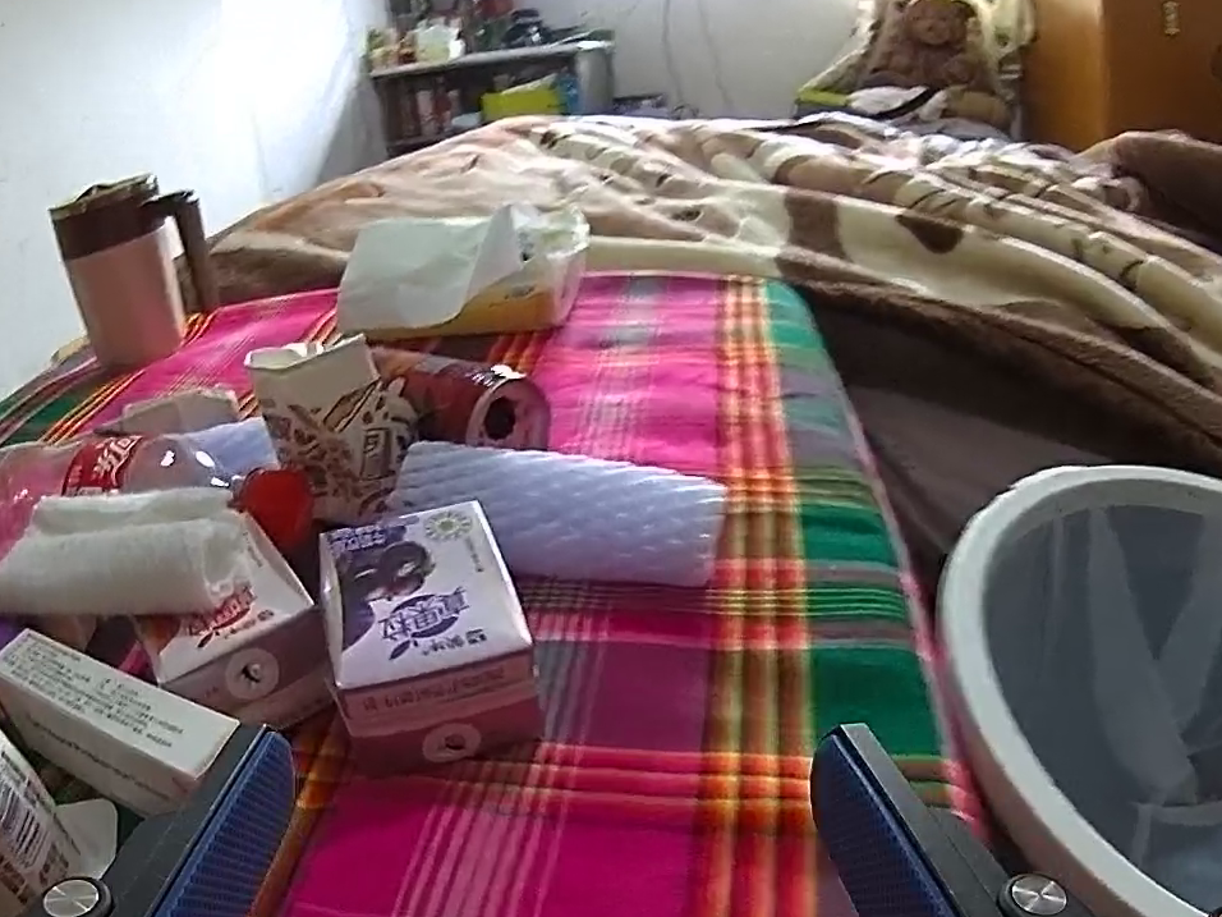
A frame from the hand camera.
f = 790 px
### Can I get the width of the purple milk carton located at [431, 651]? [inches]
Maybe 1.9 in.

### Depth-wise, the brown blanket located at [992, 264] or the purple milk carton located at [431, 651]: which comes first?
Pretty sure it's the purple milk carton.

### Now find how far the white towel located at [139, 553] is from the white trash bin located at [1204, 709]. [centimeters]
Looks like 46.1 cm.

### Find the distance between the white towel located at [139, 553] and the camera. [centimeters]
21.2 cm from the camera.

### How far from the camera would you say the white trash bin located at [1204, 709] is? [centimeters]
28.2 cm or so.

